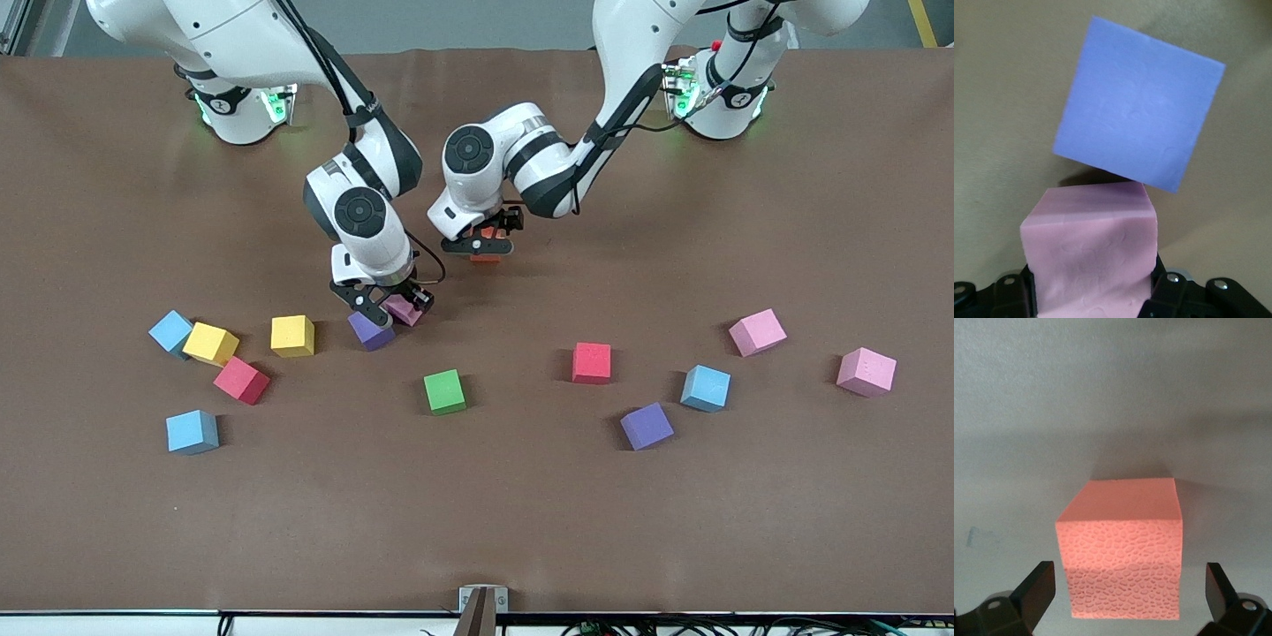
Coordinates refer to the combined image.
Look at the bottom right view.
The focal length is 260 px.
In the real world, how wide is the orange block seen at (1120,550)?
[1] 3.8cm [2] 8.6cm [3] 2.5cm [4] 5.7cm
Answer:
4
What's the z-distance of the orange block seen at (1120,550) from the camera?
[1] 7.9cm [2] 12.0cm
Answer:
2
